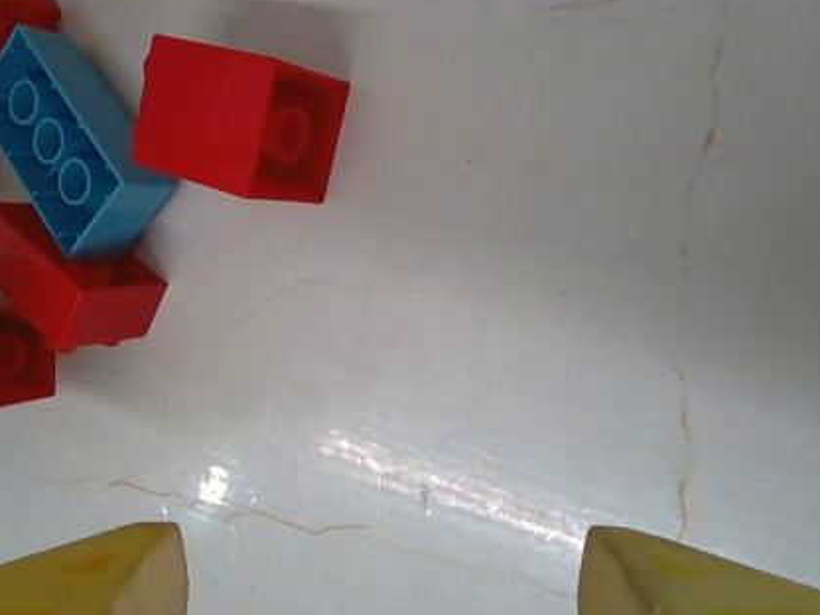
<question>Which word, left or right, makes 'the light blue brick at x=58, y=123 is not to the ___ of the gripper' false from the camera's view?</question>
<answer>left</answer>
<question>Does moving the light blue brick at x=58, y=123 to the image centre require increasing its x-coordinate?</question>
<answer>yes</answer>
